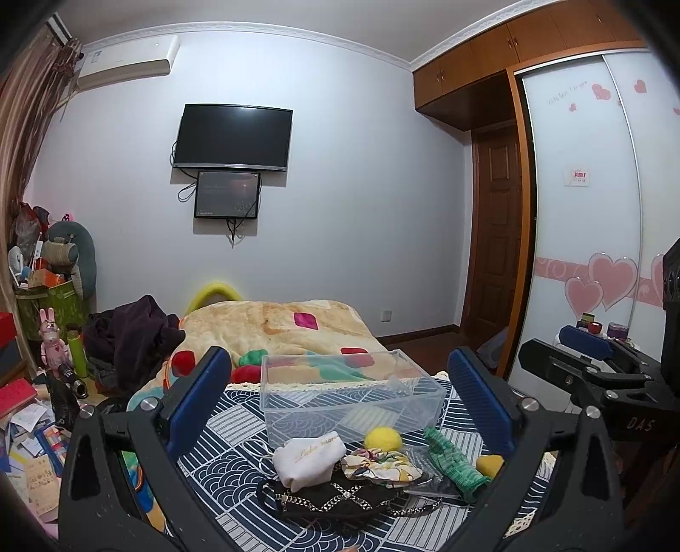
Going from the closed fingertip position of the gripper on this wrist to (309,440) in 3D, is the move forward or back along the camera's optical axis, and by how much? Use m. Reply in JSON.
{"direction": "forward", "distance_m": 0.104}

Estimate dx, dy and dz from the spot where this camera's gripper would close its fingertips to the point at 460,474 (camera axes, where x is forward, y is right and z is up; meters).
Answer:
(0.067, 0.129, -0.181)

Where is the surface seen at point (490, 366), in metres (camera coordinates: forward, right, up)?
(1.581, 1.079, -0.659)

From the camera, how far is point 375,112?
5.713ft

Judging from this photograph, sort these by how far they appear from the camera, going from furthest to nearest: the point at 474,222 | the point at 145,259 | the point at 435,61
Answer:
the point at 474,222 > the point at 435,61 > the point at 145,259

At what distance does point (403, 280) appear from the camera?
2.086m

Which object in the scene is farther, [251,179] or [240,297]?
[240,297]

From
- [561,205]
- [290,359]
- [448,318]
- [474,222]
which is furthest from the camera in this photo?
[448,318]

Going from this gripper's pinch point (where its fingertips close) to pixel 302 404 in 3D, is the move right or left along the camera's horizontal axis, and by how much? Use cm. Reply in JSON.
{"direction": "left", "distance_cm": 6.3}

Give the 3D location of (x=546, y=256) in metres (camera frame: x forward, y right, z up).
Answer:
(1.049, 1.071, 0.094)

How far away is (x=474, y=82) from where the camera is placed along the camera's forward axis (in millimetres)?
1258

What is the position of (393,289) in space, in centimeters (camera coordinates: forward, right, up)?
(206.3, 42.2, -11.6)

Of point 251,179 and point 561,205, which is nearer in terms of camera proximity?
point 561,205

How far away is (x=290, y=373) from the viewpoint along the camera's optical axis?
0.447 meters

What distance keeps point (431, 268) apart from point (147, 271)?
218.2cm

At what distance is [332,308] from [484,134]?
220.5 cm

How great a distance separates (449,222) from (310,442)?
2.310 metres

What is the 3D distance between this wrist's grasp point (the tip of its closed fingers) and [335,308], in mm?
939

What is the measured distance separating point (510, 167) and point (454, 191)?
0.596m

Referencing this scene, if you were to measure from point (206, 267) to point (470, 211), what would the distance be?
2.256 m

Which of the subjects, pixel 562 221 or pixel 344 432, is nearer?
pixel 344 432

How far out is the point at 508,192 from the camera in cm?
179.7

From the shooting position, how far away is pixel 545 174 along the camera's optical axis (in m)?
1.001

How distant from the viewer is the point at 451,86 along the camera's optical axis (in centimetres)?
145.6

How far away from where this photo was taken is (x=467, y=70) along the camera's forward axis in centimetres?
126.9

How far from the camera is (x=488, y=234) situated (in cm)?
203.5

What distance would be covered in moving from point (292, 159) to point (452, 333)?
2098mm
